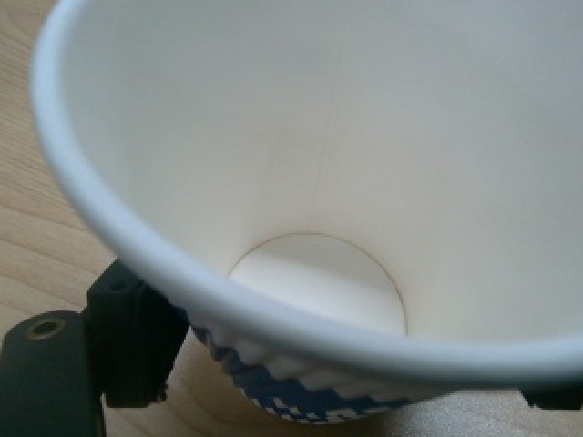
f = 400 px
Find the depth of the spot at pixel <28, 90>.
a: 0.35 m b: 0.17 m
-> b: 0.17 m
Find the depth of the spot at pixel <10, 24>.
a: 0.11 m b: 0.20 m c: 0.36 m d: 0.06 m
-> b: 0.20 m
Find the depth of the spot at pixel <226, 397>.
a: 0.02 m b: 0.11 m c: 0.22 m d: 0.05 m
-> b: 0.11 m
